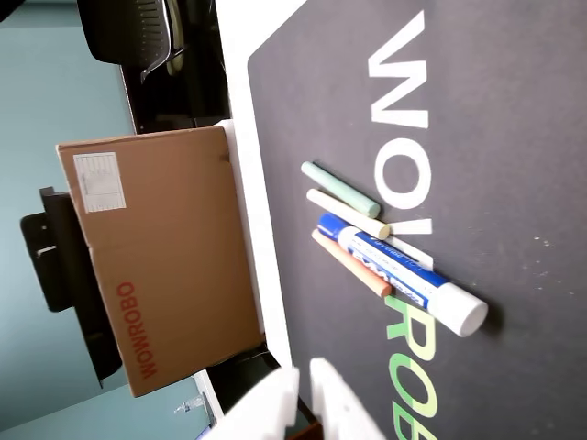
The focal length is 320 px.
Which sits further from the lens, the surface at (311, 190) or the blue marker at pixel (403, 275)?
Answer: The surface at (311, 190).
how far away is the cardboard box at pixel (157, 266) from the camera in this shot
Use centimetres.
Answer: Approximately 47.3 centimetres.
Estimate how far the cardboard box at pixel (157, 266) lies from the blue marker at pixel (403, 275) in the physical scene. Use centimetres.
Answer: Approximately 40.3 centimetres.
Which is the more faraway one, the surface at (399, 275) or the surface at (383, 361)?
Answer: The surface at (383, 361).
